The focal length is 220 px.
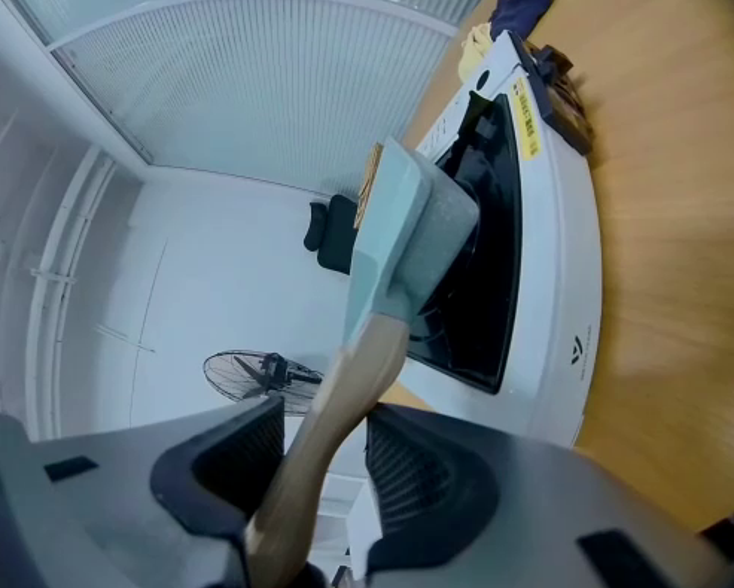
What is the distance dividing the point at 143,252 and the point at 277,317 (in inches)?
47.51

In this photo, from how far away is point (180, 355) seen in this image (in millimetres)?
1244

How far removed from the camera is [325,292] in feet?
4.937

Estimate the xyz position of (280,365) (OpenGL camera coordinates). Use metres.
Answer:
(-0.484, -0.415, -1.188)

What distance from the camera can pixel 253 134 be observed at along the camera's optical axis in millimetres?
847

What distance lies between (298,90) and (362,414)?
98.6cm

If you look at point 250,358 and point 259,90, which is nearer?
point 259,90

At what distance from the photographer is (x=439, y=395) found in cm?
14.9

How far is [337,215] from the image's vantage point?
131.1 cm

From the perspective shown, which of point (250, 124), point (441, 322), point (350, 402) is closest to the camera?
point (350, 402)

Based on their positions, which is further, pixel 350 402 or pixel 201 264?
pixel 201 264

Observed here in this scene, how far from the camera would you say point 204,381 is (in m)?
1.281

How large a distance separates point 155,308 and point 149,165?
1.084 m

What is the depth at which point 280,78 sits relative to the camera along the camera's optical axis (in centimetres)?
56.0

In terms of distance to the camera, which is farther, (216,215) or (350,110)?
(216,215)

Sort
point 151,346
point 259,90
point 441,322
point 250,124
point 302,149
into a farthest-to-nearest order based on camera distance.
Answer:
point 151,346 → point 302,149 → point 250,124 → point 259,90 → point 441,322

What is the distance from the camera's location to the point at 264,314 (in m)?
1.401

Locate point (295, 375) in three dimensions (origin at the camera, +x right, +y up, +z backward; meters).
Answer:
(-0.402, -0.479, -1.210)

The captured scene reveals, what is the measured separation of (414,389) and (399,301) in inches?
4.81

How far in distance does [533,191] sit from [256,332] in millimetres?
1562

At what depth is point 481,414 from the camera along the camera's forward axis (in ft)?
0.352

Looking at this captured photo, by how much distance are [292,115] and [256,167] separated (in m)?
0.514

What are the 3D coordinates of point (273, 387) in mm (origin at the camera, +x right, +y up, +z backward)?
(-513, -535, -1137)
